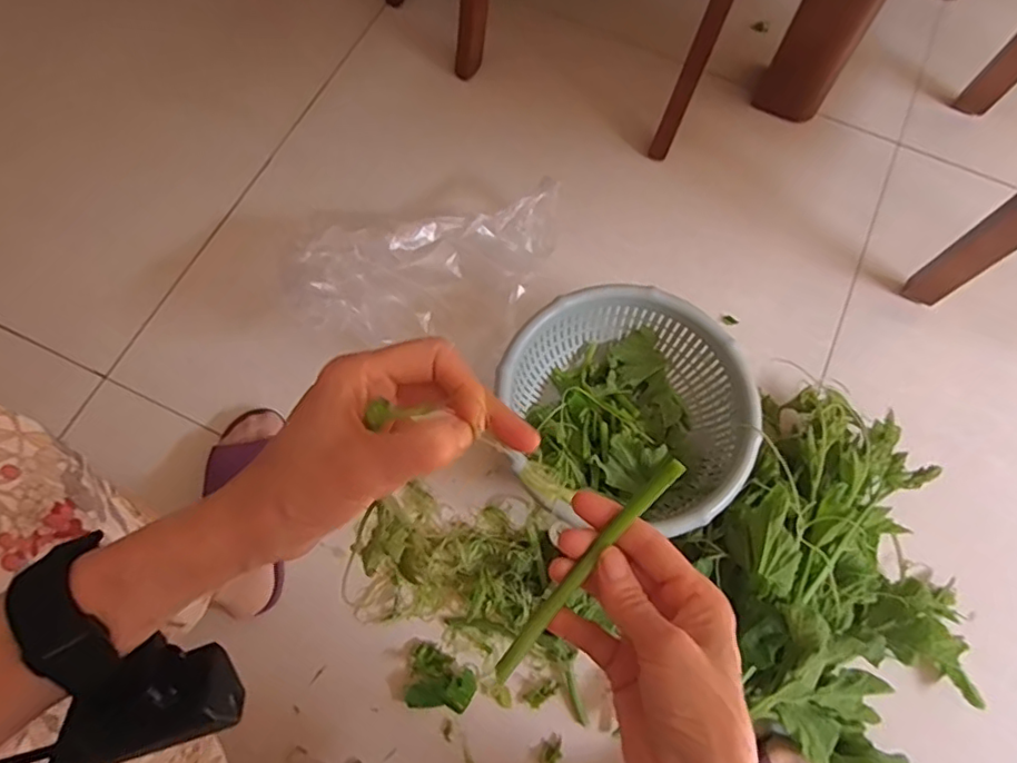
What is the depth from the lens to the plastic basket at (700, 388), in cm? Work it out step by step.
Edge pixels: (539, 311), (747, 481)
Real size parallel to the image plane ~ 30.9 cm
Apparent size = sqrt((747 - 539)**2 + (481 - 311)**2) = 269 px
Focal length ~ 650 px
Distance = focal length * real size / apparent size = 650 * 30.9 / 269 = 74.7 cm
